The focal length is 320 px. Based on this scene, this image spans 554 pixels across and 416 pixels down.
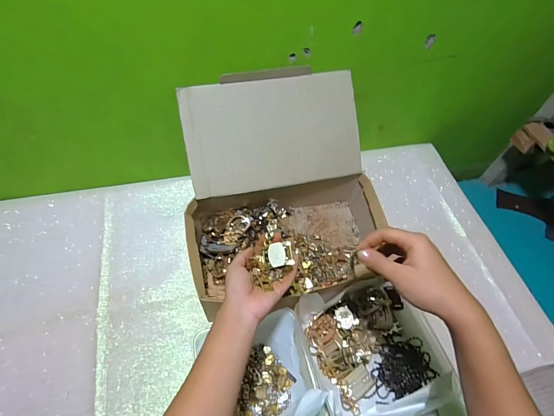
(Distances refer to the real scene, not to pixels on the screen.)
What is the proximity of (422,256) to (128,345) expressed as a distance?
47.3 centimetres

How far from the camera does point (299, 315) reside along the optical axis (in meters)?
0.514

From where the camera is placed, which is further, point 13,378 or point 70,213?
point 70,213

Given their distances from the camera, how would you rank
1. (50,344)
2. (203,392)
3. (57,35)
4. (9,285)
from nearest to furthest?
(203,392) < (57,35) < (50,344) < (9,285)

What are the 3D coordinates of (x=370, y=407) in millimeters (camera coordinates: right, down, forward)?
(142, 302, 489)

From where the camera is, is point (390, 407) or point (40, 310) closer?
point (390, 407)

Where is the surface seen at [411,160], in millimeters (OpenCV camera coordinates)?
(327, -116, 781)

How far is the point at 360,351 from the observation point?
522 millimetres

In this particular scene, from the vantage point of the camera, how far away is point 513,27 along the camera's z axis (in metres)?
0.637

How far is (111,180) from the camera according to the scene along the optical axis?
67.7 centimetres

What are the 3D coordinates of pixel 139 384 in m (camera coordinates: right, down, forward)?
(-0.211, 0.270, 0.494)

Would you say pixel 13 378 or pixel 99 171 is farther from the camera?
pixel 99 171

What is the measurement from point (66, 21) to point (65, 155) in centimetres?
24.6

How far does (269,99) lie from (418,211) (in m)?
0.406

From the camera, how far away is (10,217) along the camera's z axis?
0.652 m

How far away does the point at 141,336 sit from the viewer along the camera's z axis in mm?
535

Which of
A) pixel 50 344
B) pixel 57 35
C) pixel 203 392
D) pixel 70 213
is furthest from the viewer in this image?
pixel 70 213

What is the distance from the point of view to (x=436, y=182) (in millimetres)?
740

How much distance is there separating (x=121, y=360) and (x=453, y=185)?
0.746m

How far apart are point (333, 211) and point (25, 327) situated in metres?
0.595

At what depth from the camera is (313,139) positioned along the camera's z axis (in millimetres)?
603

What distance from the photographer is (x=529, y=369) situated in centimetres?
52.8

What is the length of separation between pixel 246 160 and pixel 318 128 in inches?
5.82
